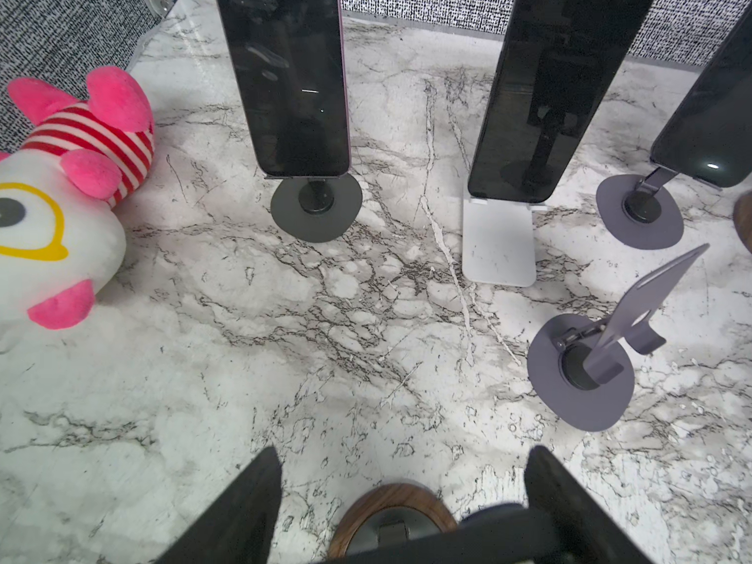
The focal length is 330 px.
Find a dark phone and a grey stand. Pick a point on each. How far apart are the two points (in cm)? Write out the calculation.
Dark phone: pixel (579, 15), depth ~ 18.3 cm
Grey stand: pixel (316, 206), depth ~ 31.0 cm
Gap in the image plane ~ 19.2 cm
Depth gap = 31.0 - 18.3 = 12.7 cm
Straight-line distance = sqrt(gap in the image plane**2 + depth gap**2) = sqrt(19.2**2 + 12.7**2) = 23.0 cm
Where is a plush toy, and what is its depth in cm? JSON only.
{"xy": [20, 235], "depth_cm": 21.3}
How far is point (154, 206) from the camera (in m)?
0.31
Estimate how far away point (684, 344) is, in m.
0.28
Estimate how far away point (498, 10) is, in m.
0.43
